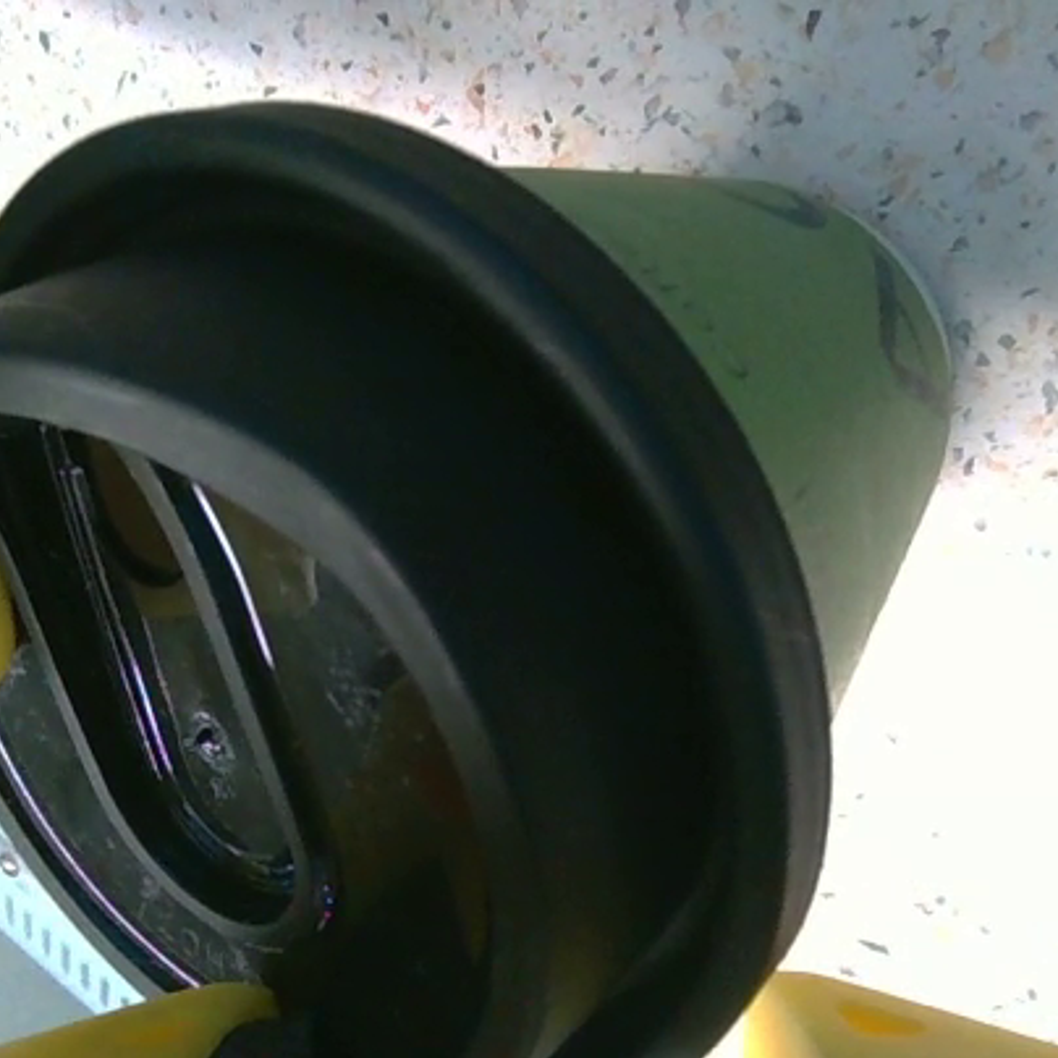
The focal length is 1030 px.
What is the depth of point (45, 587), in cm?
8.4
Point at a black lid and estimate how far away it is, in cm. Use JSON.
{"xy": [250, 346], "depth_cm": 5.9}
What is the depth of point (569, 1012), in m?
0.067
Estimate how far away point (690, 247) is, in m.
0.089
